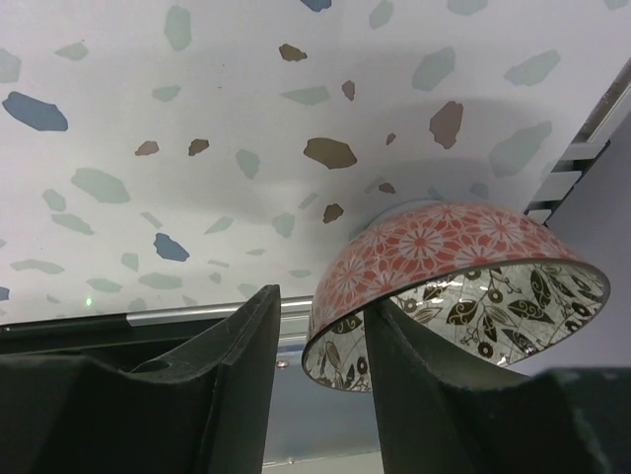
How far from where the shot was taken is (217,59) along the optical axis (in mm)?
109

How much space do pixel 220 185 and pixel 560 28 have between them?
123 mm

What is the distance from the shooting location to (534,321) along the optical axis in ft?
0.581

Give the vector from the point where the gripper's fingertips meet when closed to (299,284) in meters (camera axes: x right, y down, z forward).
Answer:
(-0.012, 0.005, 0.064)

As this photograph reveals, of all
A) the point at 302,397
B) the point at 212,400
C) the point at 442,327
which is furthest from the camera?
the point at 302,397

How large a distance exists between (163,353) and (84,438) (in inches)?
8.24

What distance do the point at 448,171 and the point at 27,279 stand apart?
194 millimetres

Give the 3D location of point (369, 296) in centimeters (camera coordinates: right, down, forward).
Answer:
(1.4, 1.6, 11.7)

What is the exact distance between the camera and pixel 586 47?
0.404 feet

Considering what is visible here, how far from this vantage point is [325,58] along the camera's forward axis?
0.373 feet

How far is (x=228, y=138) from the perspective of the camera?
0.131 m

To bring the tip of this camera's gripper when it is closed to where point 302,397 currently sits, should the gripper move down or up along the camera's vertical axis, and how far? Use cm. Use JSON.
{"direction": "down", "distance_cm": 12.9}

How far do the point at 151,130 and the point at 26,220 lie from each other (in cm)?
6.9

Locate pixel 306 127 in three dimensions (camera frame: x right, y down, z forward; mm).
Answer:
(-6, -39, 132)

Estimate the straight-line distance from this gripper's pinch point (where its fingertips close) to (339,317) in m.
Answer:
0.028

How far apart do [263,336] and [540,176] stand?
0.462 ft

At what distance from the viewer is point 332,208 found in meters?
0.167

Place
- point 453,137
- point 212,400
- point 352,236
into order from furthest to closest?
point 352,236 → point 453,137 → point 212,400

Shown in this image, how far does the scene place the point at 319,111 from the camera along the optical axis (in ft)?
0.420

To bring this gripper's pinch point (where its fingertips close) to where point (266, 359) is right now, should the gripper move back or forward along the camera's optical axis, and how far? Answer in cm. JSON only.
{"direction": "back", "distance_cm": 4.0}

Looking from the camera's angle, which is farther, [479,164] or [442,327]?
[442,327]

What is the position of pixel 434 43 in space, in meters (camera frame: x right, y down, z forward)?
(0.033, -0.059, 0.115)

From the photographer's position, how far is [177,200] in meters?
0.151

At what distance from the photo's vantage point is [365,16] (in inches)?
4.16

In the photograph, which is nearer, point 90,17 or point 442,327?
point 90,17

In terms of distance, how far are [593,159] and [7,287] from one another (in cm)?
29.1

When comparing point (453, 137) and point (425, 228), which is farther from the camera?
point (453, 137)
